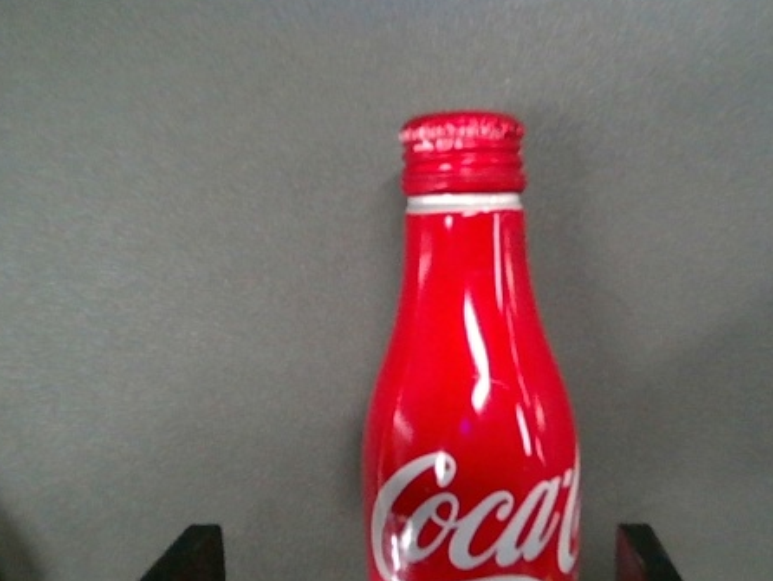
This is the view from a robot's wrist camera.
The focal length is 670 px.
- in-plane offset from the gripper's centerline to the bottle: Right 1.3 cm and up 2.7 cm
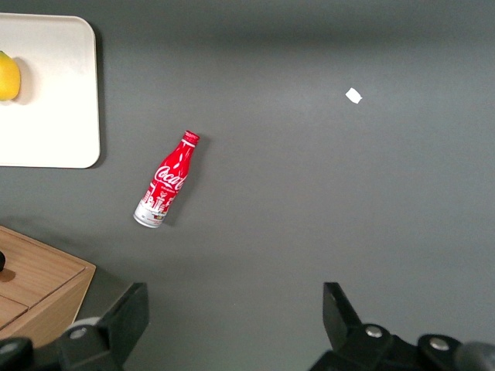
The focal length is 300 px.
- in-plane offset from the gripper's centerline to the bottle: Left 13.3 cm and up 2.3 cm
